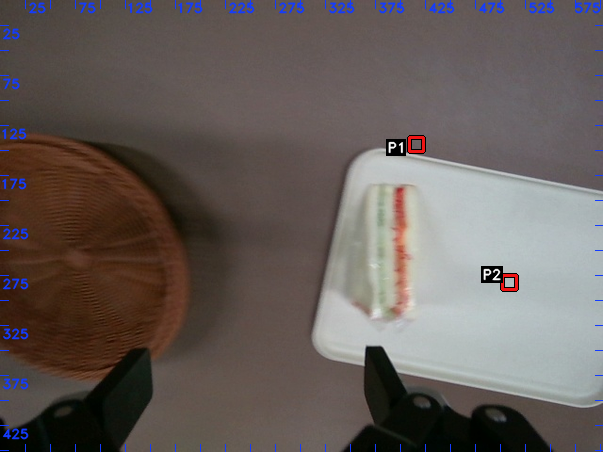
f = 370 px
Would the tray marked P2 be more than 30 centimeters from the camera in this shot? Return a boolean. true
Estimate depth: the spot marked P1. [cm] approximately 38.6 centimeters
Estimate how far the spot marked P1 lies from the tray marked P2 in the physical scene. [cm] approximately 19.5 centimeters
